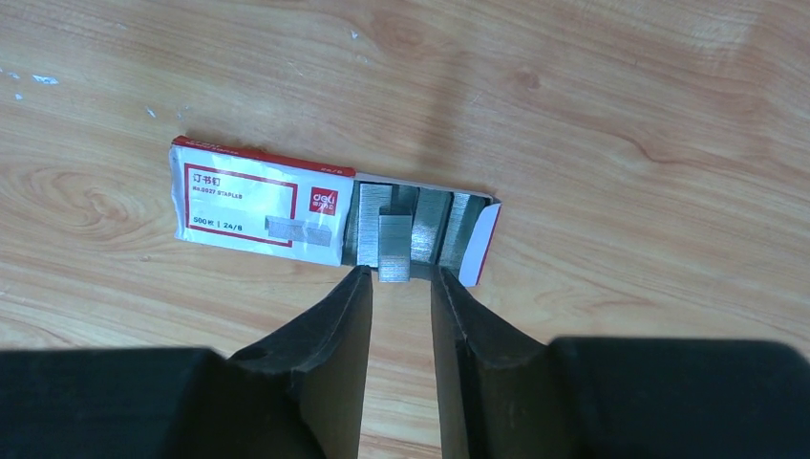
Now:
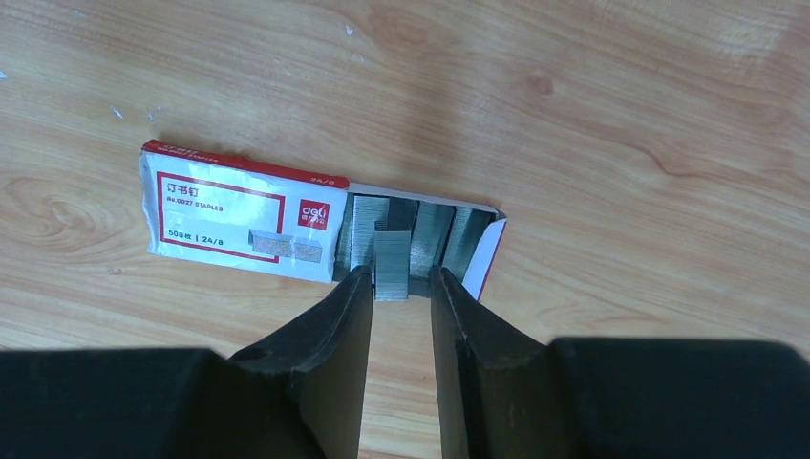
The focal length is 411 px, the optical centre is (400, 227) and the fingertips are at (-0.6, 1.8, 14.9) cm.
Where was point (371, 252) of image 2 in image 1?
[376, 236]
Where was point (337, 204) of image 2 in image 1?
[345, 191]
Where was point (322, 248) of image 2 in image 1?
[331, 232]
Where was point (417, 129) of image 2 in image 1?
[417, 122]
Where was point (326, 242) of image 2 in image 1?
[335, 227]
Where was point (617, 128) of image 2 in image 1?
[601, 118]
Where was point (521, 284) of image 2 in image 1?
[518, 269]
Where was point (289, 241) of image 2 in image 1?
[302, 226]
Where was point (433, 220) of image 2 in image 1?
[432, 205]
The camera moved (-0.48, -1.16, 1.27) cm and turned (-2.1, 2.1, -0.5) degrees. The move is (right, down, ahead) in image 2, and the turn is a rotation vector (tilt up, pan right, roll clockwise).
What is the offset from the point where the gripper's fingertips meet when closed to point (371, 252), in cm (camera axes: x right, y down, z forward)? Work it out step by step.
Match in image 1: (376, 236)
Lens distortion: small
Corrected for the turn = (376, 236) rotated by (2.1, -2.1, 0.5) degrees = (361, 221)
Disparity in y = 221 - 252 = -31 px
Pixels from centre = 221 - 227 = -6 px
Depth = (focal length * move down - pixels from centre * move ahead) / disparity = (411 * (-1.16) - (-6) * 1.27) / (-31) = (-476.76 - (-7.62)) / (-31) = -469.14 / (-31) = 15.1 cm
Right of the camera = (x - centre x) * depth / focal length = (371 - 400) * 15.1 / 411 = -1.1 cm
Down from the camera = (y - centre y) * depth / focal length = (252 - 227) * 15.1 / 411 = 0.9 cm
Offset = (right, down, depth) - fingertips = (-1.1, 0.9, 15.1) - (-0.6, 1.8, 14.9) = (-0.5, -0.9, 0.2) cm
Between the fingers? maybe
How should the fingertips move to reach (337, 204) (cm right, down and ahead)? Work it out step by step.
Match in image 1: (345, 191)
Lens distortion: small
Corrected for the turn = (345, 191) rotated by (2.1, -2.1, 0.5) degrees = (330, 175)
Disparity in y = 175 - 204 = -29 px
Pixels from centre = 175 - 227 = -52 px
Depth = (focal length * move down - pixels from centre * move ahead) / disparity = (411 * (-1.16) - (-52) * 1.27) / (-29) = (-476.76 - (-66.04)) / (-29) = -410.72 / (-29) = 14.2 cm
Right of the camera = (x - centre x) * depth / focal length = (337 - 400) * 14.2 / 411 = -2.2 cm
Down from the camera = (y - centre y) * depth / focal length = (204 - 227) * 14.2 / 411 = -0.8 cm
Offset = (right, down, depth) - fingertips = (-2.2, -0.8, 14.2) - (-0.6, 1.8, 14.9) = (-1.6, -2.6, -0.7) cm
Between the fingers? no
